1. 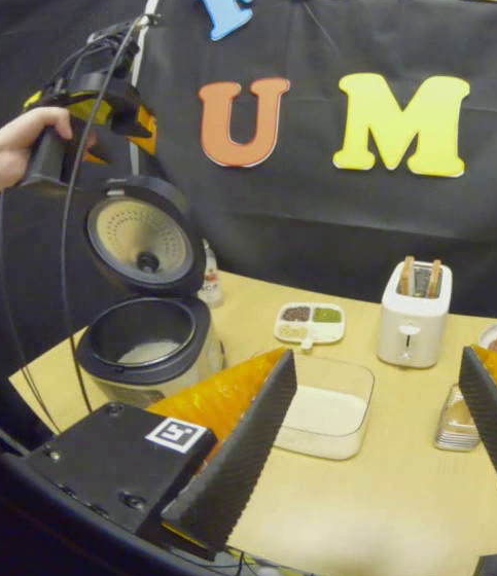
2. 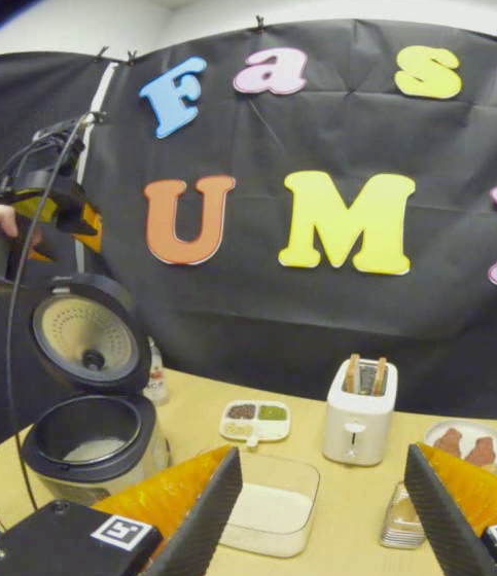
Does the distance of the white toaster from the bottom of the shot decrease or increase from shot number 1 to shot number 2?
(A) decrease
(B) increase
(A) decrease

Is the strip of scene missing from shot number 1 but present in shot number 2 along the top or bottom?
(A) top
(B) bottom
(A) top

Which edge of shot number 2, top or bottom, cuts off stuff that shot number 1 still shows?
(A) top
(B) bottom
(B) bottom

